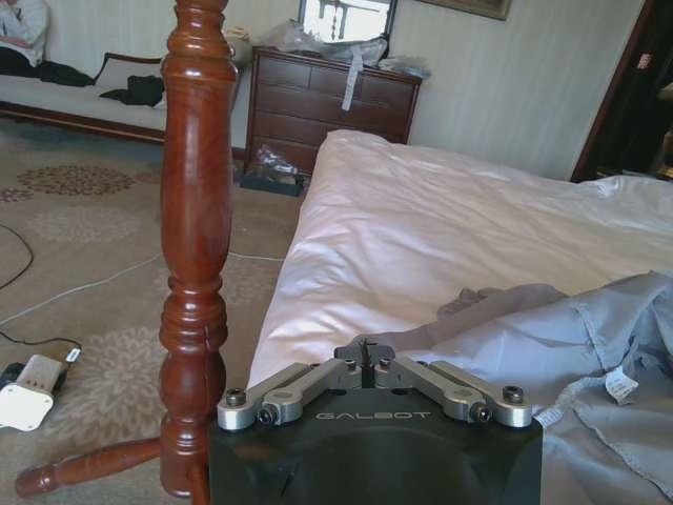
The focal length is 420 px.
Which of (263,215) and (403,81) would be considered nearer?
(263,215)

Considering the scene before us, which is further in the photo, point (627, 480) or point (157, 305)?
point (157, 305)

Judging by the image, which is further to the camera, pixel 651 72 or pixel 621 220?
pixel 651 72

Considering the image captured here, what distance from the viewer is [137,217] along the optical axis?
209.8cm

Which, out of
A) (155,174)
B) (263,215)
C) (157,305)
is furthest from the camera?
(155,174)

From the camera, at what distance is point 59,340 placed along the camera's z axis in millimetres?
1207

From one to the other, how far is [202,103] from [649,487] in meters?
0.541

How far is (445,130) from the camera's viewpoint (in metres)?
3.479

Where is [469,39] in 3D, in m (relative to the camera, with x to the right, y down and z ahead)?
(1.016, -1.692, 3.193)

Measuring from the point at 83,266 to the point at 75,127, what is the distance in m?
1.653

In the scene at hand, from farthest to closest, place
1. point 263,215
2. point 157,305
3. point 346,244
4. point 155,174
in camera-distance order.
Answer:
point 155,174 > point 263,215 > point 157,305 > point 346,244

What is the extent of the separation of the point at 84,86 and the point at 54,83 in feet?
0.627

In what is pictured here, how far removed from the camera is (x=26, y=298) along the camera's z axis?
1354 millimetres

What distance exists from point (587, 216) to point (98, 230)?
192.8 cm

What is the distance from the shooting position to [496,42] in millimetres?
3204

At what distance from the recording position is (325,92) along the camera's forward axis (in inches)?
113.65

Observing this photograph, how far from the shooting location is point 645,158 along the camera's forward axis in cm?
315.0

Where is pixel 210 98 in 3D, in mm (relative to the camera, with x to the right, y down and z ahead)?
(-156, -194, 504)

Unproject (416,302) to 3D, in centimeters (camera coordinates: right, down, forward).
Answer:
(9.4, 5.4, 49.8)

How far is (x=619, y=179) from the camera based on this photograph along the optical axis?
165.6 centimetres

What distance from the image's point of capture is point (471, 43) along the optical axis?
3207 mm

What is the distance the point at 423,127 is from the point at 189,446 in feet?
10.664

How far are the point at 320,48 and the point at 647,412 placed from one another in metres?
2.977
